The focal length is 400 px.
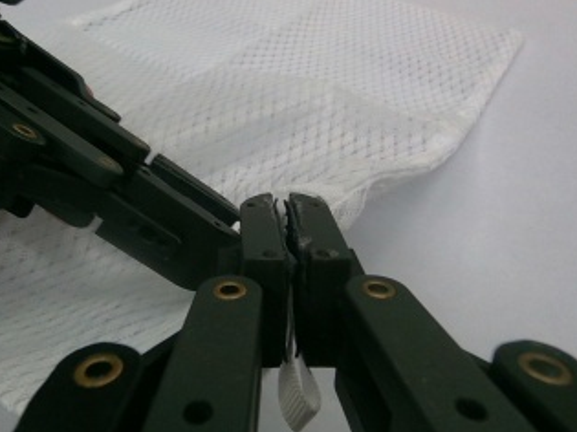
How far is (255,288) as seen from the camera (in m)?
0.07

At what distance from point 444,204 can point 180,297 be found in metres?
0.13

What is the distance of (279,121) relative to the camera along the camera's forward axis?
0.21m

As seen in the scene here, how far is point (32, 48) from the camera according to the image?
137 mm

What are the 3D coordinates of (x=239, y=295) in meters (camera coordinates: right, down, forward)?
(-0.009, 0.014, 0.069)

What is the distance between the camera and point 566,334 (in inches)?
6.05

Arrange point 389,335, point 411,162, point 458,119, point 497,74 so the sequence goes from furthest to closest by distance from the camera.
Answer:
point 497,74
point 458,119
point 411,162
point 389,335

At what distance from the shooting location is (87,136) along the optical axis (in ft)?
0.44

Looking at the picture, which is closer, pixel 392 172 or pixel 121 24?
pixel 392 172

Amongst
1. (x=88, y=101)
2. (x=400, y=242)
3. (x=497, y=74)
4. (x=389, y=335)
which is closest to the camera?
(x=389, y=335)

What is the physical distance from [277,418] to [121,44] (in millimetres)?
276

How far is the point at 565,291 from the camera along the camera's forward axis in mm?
165

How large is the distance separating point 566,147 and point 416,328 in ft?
0.70

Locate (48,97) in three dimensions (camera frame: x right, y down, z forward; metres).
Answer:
(-0.082, -0.041, 0.130)

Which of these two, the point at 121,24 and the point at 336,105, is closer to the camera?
the point at 336,105

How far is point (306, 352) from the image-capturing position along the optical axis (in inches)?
3.15

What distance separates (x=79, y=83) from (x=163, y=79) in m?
0.11

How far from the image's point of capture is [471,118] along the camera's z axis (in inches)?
9.33

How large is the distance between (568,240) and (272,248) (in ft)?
0.53

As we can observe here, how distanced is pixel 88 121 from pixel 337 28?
23.2 centimetres

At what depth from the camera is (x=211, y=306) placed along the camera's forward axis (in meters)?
0.07

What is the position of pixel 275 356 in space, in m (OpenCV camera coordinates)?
(-0.003, 0.028, 0.079)
